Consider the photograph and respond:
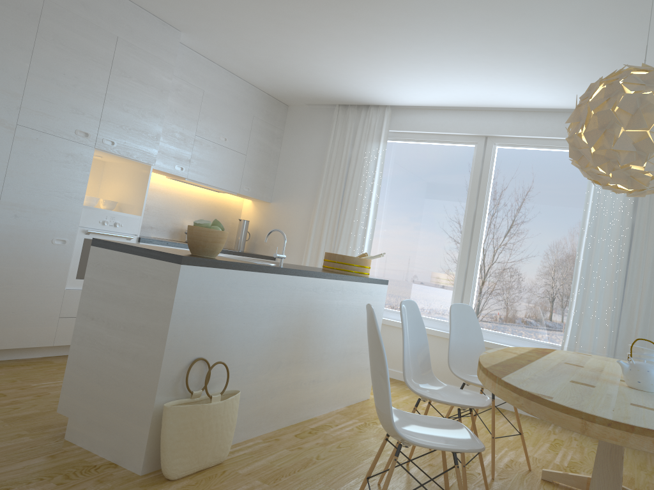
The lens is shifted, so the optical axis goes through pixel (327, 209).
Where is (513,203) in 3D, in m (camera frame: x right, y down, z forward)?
(1.75, -0.05, 5.29)

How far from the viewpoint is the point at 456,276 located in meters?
5.43

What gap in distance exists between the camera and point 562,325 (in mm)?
4935

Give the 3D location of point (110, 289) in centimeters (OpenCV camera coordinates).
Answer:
(-102, 38, 267)

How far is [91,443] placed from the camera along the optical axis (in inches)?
101

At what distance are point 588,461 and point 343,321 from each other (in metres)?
1.87

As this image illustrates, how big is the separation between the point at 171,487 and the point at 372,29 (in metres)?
3.12

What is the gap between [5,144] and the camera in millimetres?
3564

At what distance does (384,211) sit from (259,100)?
1.80 metres

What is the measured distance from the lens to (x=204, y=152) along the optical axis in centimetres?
545

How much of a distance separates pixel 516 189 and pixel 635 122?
9.41ft

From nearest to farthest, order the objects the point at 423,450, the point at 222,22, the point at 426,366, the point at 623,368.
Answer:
the point at 623,368 < the point at 426,366 < the point at 423,450 < the point at 222,22

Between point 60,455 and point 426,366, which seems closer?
point 60,455

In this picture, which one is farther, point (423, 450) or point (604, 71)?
point (604, 71)

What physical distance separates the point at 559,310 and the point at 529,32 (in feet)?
8.29

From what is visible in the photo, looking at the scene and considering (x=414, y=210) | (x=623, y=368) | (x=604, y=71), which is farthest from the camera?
(x=414, y=210)

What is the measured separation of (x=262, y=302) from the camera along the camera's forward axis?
305 cm

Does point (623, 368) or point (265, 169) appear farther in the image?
point (265, 169)

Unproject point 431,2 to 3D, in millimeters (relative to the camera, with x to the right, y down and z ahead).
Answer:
(643, -1277, 3482)

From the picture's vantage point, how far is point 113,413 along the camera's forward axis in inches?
99.9

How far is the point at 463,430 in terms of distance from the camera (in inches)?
87.7

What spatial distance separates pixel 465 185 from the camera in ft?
18.2

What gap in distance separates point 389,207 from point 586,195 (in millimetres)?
1884
